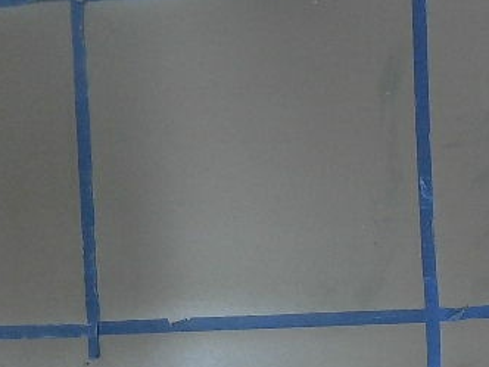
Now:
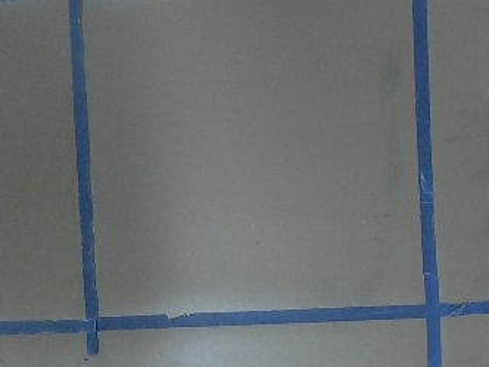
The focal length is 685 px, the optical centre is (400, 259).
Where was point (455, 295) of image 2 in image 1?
[455, 299]
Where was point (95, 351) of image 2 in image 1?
[96, 355]
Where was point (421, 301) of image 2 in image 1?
[421, 305]
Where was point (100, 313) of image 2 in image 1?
[101, 317]
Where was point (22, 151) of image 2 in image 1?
[24, 156]
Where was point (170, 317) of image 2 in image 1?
[170, 322]
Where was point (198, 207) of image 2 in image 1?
[198, 211]
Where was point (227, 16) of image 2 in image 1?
[228, 23]
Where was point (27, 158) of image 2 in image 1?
[29, 163]
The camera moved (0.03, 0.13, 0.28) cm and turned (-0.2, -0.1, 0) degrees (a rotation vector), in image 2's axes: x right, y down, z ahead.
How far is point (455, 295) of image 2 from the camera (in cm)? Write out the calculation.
Match in image 1: (455, 299)
Lens distortion: small
Without the rotation = (455, 299) rotated by (0.2, 0.1, 0) degrees = (456, 297)
Shift in y = 297 - 295 = 2 px, too small to triangulate
Depth by eye: about 48.8 cm
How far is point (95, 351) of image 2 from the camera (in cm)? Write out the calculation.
Match in image 1: (96, 355)
Lens distortion: small
Without the rotation = (96, 355) rotated by (0.2, 0.1, 0) degrees = (98, 352)
Shift in x = 98 - 95 = 3 px, too small to triangulate
Depth by eye: about 49.7 cm
